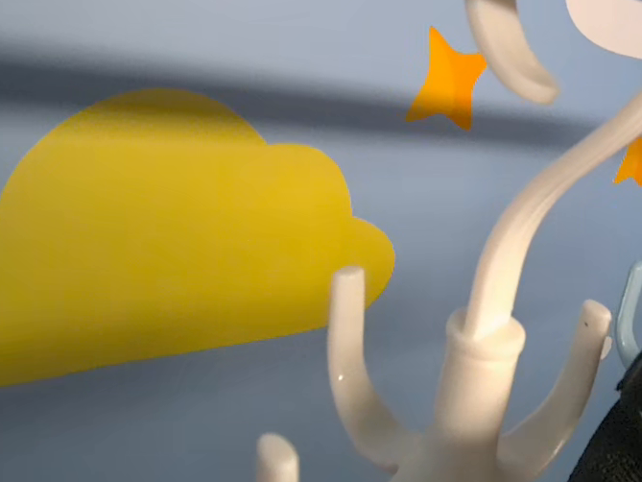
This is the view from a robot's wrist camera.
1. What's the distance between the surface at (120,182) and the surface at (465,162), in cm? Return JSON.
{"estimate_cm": 20.9}
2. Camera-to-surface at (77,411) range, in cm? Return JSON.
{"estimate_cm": 36.5}
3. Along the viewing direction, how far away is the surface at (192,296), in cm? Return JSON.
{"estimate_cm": 37.2}
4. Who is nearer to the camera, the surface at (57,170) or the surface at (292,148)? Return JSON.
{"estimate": "surface at (57,170)"}
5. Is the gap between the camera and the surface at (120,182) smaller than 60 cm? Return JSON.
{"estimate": true}
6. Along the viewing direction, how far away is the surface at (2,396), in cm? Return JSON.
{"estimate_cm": 34.4}
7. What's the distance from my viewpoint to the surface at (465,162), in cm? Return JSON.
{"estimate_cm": 43.7}
